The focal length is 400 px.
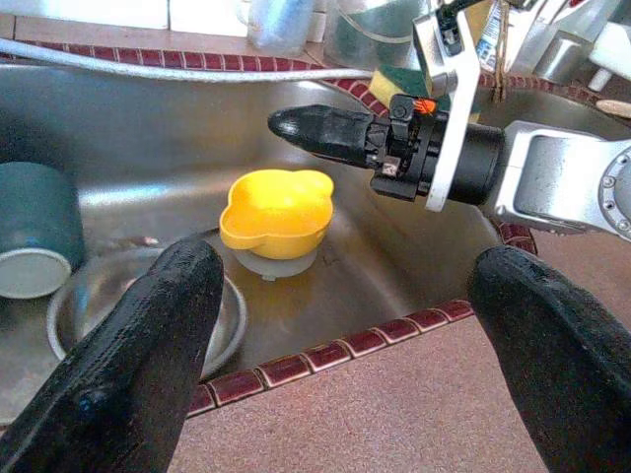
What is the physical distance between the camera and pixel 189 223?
429 millimetres

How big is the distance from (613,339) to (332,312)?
1.103 feet

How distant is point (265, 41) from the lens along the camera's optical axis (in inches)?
16.68

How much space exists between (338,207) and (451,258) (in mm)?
160

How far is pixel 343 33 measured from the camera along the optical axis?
413 mm

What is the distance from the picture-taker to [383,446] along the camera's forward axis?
143 millimetres

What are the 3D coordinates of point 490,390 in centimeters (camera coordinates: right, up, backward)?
(7.4, -6.8, -17.1)

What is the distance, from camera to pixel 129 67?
339mm

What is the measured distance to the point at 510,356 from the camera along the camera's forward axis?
8.3cm

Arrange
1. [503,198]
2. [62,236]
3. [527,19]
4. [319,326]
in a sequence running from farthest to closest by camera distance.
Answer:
1. [527,19]
2. [319,326]
3. [62,236]
4. [503,198]

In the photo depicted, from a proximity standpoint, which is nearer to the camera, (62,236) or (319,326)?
(62,236)

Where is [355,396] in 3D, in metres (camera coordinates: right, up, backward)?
(0.014, -0.064, -0.155)

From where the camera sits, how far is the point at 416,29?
218 millimetres

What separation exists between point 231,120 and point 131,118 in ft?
0.320

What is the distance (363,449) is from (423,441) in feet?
0.079

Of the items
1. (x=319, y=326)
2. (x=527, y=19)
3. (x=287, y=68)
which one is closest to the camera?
(x=319, y=326)

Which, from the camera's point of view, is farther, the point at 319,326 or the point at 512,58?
the point at 512,58

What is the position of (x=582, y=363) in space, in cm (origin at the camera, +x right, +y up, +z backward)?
(4.3, -2.1, -6.4)

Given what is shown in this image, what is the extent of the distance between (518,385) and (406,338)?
0.104m

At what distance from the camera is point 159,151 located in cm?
41.3

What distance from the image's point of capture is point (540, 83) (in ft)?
2.181

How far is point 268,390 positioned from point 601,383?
115 millimetres
